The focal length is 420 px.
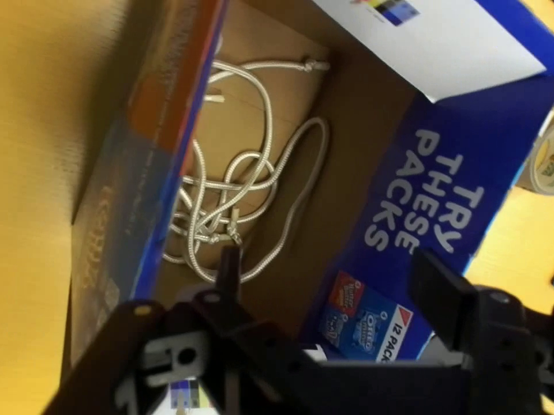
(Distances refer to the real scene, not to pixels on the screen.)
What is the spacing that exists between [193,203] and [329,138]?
136mm

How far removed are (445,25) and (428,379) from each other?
0.163 m

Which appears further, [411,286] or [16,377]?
[16,377]

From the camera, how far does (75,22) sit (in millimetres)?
313

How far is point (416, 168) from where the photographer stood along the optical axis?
255 mm

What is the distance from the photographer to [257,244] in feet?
1.361

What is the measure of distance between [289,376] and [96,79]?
0.319 meters

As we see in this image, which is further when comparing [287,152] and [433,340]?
[287,152]

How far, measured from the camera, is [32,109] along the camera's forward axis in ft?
1.052

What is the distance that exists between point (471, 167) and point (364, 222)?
0.077 meters

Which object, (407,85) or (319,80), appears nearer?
(407,85)

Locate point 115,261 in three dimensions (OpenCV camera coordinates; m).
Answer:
(-0.065, 0.022, 0.168)

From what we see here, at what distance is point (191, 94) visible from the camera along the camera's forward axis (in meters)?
0.145

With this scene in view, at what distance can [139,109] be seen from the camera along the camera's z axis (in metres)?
0.183

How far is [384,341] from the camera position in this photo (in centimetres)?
24.4

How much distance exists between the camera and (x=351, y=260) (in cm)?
28.2

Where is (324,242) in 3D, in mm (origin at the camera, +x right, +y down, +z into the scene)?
(34, 26, 317)

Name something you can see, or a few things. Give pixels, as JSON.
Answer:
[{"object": "white ropes", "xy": [269, 124]}]
